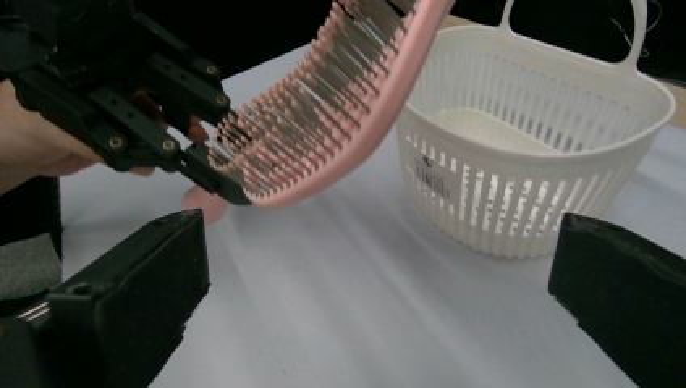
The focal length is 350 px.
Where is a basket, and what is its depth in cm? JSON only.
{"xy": [529, 123], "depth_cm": 26.4}
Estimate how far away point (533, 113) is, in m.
0.26
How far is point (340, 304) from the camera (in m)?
0.24
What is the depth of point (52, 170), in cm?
22.4
